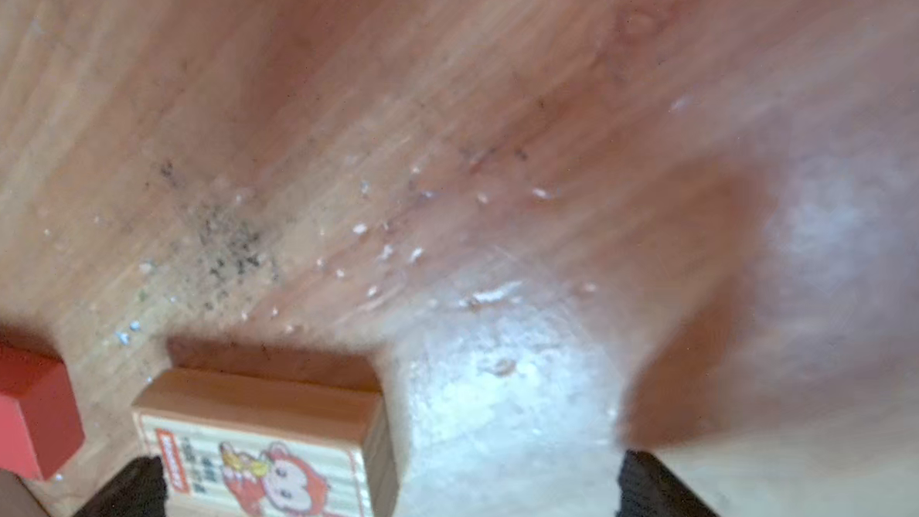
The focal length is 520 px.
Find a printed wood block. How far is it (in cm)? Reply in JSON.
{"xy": [267, 448], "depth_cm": 11.5}
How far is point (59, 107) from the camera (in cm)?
12.0
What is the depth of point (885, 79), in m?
0.071
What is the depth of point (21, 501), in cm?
18.2
